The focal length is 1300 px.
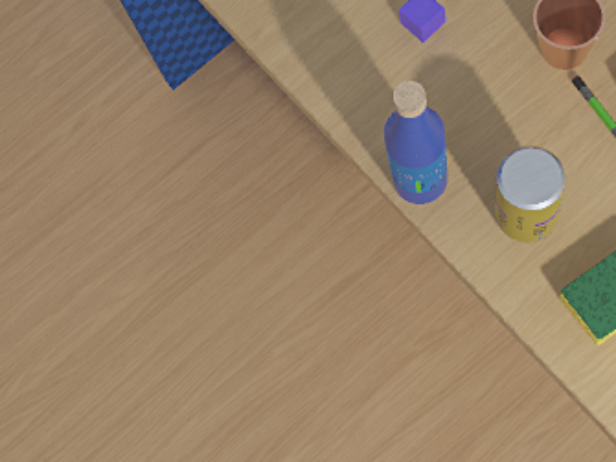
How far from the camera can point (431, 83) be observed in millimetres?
1442

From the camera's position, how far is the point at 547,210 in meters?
1.277

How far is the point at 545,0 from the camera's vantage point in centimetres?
137.7

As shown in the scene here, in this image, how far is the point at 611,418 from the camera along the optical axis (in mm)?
1314

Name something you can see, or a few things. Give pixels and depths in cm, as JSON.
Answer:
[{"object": "can", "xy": [528, 194], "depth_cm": 126.5}]

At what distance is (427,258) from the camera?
2.316 metres

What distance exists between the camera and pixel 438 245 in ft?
4.553

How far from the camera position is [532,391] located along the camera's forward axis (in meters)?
2.226
